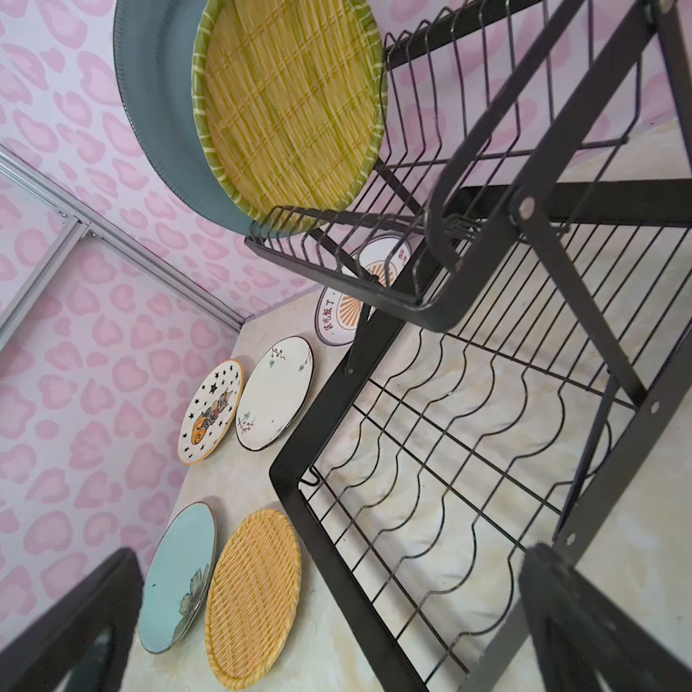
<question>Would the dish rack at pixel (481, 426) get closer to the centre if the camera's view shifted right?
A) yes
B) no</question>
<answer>A</answer>
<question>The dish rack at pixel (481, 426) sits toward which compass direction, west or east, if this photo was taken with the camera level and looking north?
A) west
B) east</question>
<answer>B</answer>
